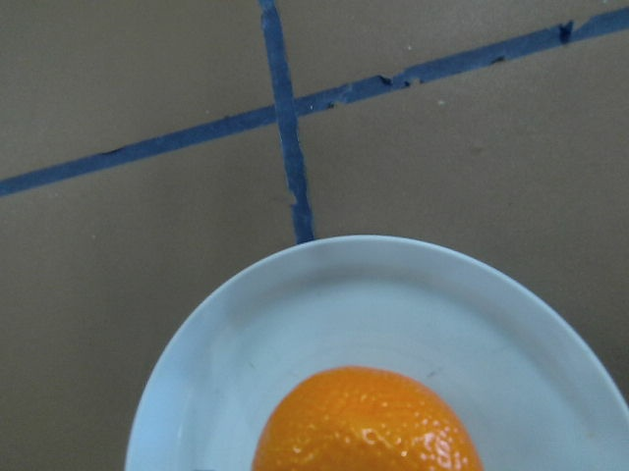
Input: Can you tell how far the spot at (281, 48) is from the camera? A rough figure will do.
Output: 23 cm, roughly.
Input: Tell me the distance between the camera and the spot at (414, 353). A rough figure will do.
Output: That's 18 cm.
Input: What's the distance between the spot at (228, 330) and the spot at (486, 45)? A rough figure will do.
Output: 17 cm
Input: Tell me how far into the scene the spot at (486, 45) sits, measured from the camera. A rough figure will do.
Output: Close to 20 cm.
